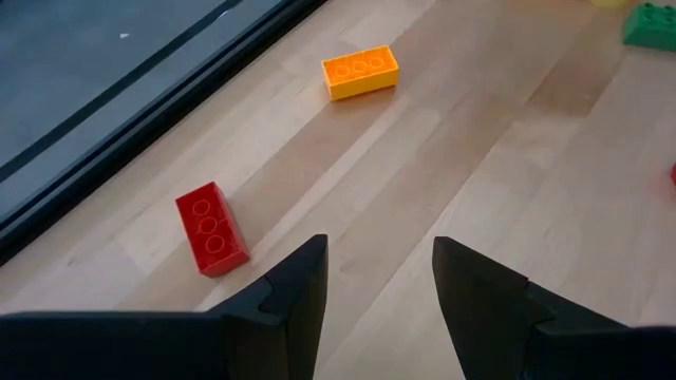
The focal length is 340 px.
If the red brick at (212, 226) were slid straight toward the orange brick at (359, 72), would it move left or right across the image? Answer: right
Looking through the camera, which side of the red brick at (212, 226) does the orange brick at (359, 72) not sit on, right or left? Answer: left
